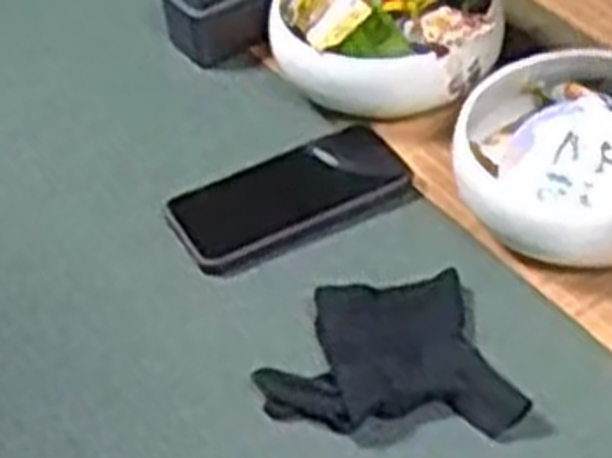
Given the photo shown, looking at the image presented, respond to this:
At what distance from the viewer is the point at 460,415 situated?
73.2 centimetres

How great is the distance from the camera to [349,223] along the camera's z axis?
849 mm

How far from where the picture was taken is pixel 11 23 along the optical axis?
1060 millimetres

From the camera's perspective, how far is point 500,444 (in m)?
0.719

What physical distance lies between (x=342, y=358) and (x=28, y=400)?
0.176m

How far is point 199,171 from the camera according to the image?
892mm

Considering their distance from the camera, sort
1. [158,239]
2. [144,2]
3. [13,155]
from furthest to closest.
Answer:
[144,2] > [13,155] > [158,239]

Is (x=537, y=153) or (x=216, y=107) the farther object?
(x=216, y=107)

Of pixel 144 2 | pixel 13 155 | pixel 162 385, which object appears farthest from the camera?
pixel 144 2

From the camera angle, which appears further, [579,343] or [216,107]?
[216,107]

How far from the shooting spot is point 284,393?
29.57 inches

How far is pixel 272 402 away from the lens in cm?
74.7

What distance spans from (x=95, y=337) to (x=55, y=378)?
1.37 inches

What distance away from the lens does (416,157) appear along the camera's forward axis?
0.890 m

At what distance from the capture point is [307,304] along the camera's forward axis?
0.801 meters

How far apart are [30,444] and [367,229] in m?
0.236

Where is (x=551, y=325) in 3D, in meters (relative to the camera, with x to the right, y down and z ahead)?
(0.142, 0.056, 0.781)

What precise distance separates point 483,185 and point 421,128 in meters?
0.112

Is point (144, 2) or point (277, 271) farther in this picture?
point (144, 2)

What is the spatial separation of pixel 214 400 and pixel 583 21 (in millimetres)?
412

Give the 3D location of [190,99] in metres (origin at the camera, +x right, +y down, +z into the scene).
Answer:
(-0.081, -0.092, 0.965)

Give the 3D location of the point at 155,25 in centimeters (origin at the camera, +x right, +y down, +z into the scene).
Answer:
(-11.4, -15.5, 104.3)

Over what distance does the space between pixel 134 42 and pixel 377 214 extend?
0.282 metres
